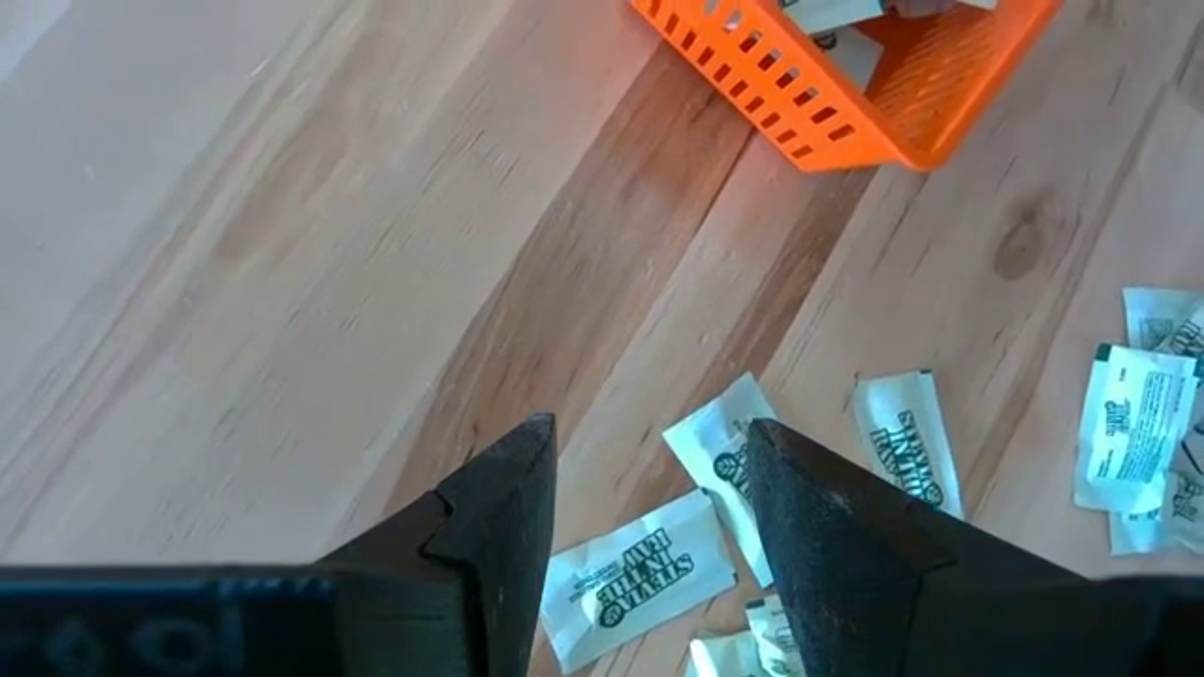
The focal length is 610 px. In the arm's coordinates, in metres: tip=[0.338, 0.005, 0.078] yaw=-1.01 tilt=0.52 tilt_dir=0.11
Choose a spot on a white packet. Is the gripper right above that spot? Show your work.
White packet: pixel (649, 570)
Spot straight below the gripper: (577, 437)
Error right in the picture ~ 0.023 m
Error up in the picture ~ -0.042 m
Picture right, in the arm's axes = (cos(yaw), sin(yaw)) = (cos(-1.01), sin(-1.01)) = (0.532, -0.847)
Picture up, in the arm's axes = (-sin(yaw), cos(yaw)) = (0.847, 0.532)
Move = error right * picture right + error up * picture up = 0.023 * (0.532, -0.847) + (-0.042) * (0.847, 0.532) = (-0.023, -0.042) m
Target = tip + move = (0.338, 0.005) + (-0.023, -0.042) = (0.315, -0.037) m
Length of the move = sqrt((-0.023)**2 + (-0.042)**2) = 0.048 m
Lined up (within 0.02 m)? 0.048 >= 0.02, so no
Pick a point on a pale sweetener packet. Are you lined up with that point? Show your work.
Pale sweetener packet: pixel (896, 407)
Spot straight below the gripper: (577, 437)
Error right in the picture ~ 0.112 m
Error up in the picture ~ 0.009 m
Picture right, in the arm's axes = (cos(yaw), sin(yaw)) = (cos(-1.01), sin(-1.01)) = (0.532, -0.847)
Picture up, in the arm's axes = (-sin(yaw), cos(yaw)) = (0.847, 0.532)
Move = error right * picture right + error up * picture up = 0.112 * (0.532, -0.847) + 0.009 * (0.847, 0.532) = (0.067, -0.090) m
Target = tip + move = (0.338, 0.005) + (0.067, -0.090) = (0.405, -0.085) m
Length of the move = sqrt(0.067**2 + (-0.090)**2) = 0.112 m
Lined up (within 0.02 m)? 0.112 >= 0.02, so no
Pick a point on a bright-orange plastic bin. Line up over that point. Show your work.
Bright-orange plastic bin: pixel (838, 128)
Spot straight below the gripper: (577, 437)
Error right in the picture ~ 0.064 m
Error up in the picture ~ 0.085 m
Picture right, in the arm's axes = (cos(yaw), sin(yaw)) = (cos(-1.01), sin(-1.01)) = (0.532, -0.847)
Picture up, in the arm's axes = (-sin(yaw), cos(yaw)) = (0.847, 0.532)
Move = error right * picture right + error up * picture up = 0.064 * (0.532, -0.847) + 0.085 * (0.847, 0.532) = (0.106, -0.009) m
Target = tip + move = (0.338, 0.005) + (0.106, -0.009) = (0.444, -0.004) m
Length of the move = sqrt(0.106**2 + (-0.009)**2) = 0.106 m
Lined up before moving (within 0.02 m)? 0.106 >= 0.02, so no
